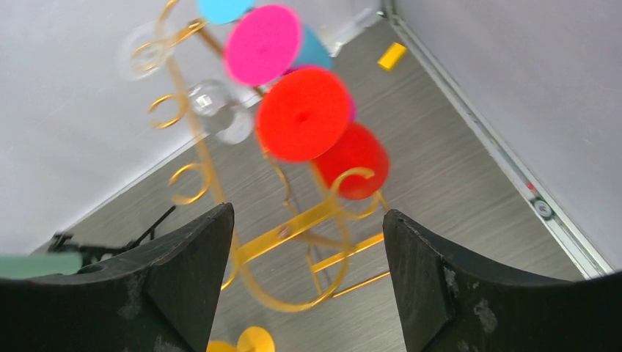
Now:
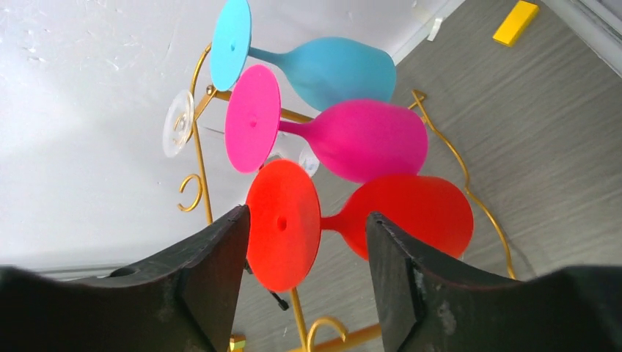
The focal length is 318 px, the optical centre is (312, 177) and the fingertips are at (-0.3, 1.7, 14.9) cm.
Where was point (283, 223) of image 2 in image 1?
[303, 117]
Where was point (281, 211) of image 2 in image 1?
[302, 109]
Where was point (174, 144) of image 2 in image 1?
[134, 69]
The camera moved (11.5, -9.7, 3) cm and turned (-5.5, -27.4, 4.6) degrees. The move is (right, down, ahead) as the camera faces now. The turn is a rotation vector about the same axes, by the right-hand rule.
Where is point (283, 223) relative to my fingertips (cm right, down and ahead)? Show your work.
Same point in image 1: (303, 117)
Lens distortion: small
Without the rotation = (303, 117) rotated by (5.5, 27.4, -4.6) degrees = (460, 70)
Shift in x = 460 - 283 = 177 px
Pixels from centre = 460 - 312 = 148 px
Depth = (focal length * move right - pixels from centre * move ahead) / shift = (318 * 11.5 - 148 * 3) / 177 = (3657 - 444) / 177 = 3213 / 177 = 18.2 cm
Right of the camera = (x - centre x) * depth / focal length = (283 - 312) * 18.2 / 318 = -1.7 cm
Down from the camera = (y - centre y) * depth / focal length = (223 - 177) * 18.2 / 318 = 2.6 cm
Offset = (right, down, depth) - fingertips = (-1.7, 2.6, 18.2) - (-0.3, 1.7, 14.9) = (-1.4, 0.9, 3.3) cm
Between the fingers? no
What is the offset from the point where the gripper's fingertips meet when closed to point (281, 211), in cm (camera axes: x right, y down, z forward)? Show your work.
Same point in image 1: (302, 109)
Lens distortion: small
Without the rotation = (302, 109) rotated by (5.5, 27.4, -4.6) degrees = (458, 61)
Shift in x = 458 - 281 = 177 px
Pixels from centre = 458 - 312 = 146 px
Depth = (focal length * move right - pixels from centre * move ahead) / shift = (318 * 11.5 - 146 * 3) / 177 = (3657 - 438) / 177 = 3219 / 177 = 18.2 cm
Right of the camera = (x - centre x) * depth / focal length = (281 - 312) * 18.2 / 318 = -1.8 cm
Down from the camera = (y - centre y) * depth / focal length = (211 - 177) * 18.2 / 318 = 1.9 cm
Offset = (right, down, depth) - fingertips = (-1.8, 1.9, 18.2) - (-0.3, 1.7, 14.9) = (-1.5, 0.2, 3.3) cm
Between the fingers? no
